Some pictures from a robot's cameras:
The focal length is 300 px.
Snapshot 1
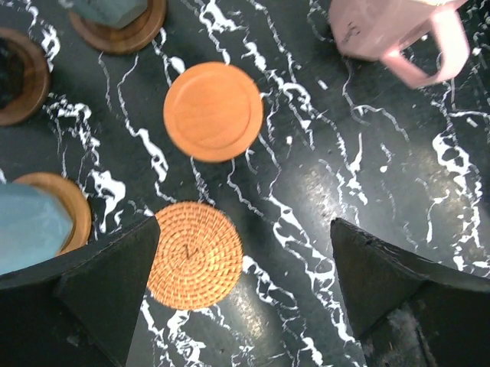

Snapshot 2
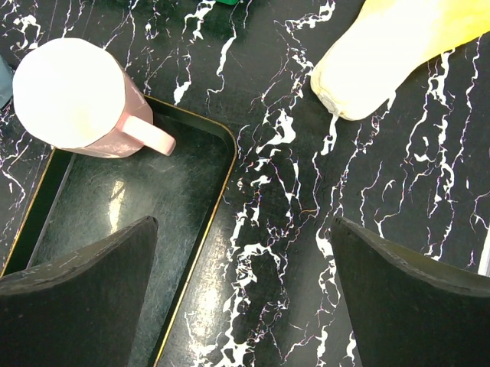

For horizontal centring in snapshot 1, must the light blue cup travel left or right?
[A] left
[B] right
B
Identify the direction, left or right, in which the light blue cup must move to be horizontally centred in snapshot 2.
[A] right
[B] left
A
